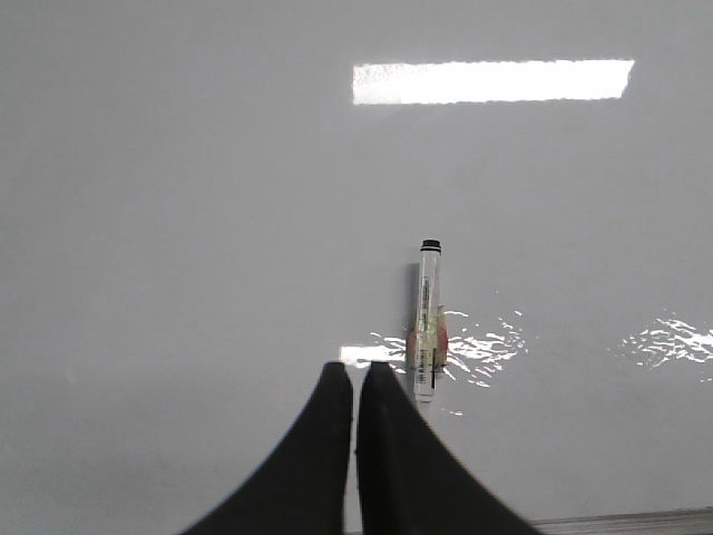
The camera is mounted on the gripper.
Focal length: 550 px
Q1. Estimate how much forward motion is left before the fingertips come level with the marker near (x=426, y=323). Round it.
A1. 10 inches more.

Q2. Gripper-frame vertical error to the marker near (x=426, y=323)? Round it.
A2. It's 5 inches down in the gripper's frame.

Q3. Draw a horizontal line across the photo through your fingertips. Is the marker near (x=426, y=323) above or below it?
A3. The marker near (x=426, y=323) appears above the fingertips in the photo.

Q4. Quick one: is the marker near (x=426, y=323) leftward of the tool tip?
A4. Nope.

